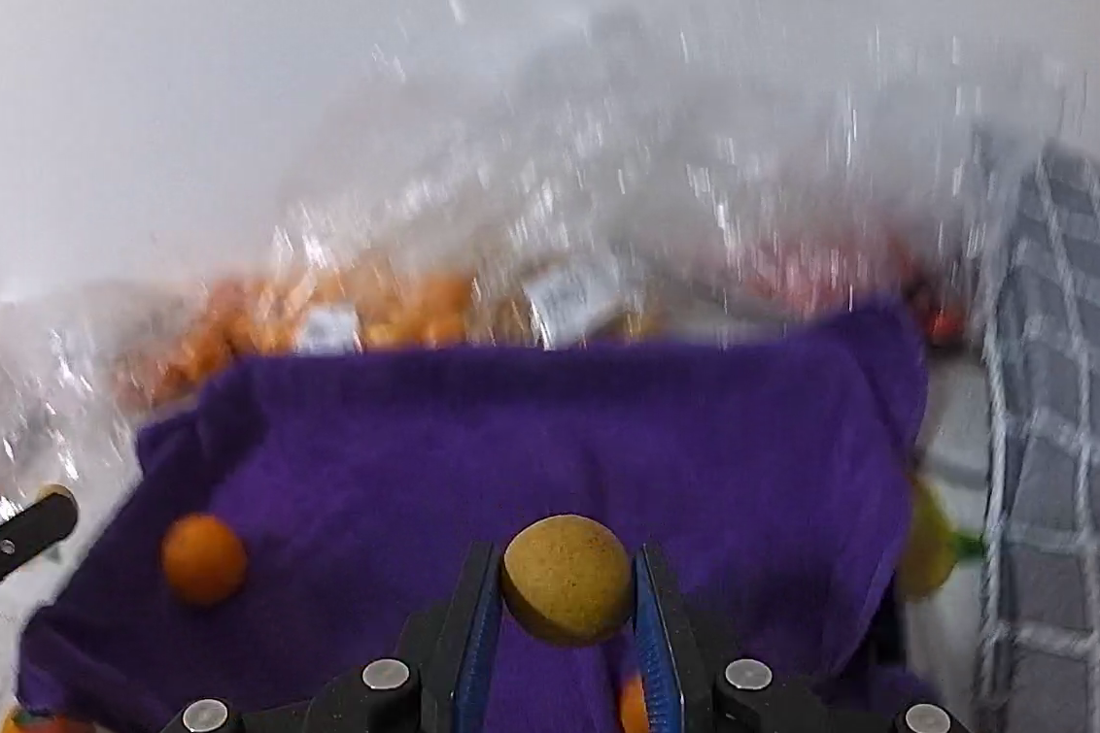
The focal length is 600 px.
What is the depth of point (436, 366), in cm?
28.6
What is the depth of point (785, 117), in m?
0.253
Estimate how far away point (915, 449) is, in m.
0.223
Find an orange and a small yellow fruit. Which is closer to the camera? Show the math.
Orange: at (201, 552), depth ~ 21.2 cm
Small yellow fruit: at (567, 591), depth ~ 10.6 cm
Compare the depths: 10.6 < 21.2
Closer to the camera: small yellow fruit
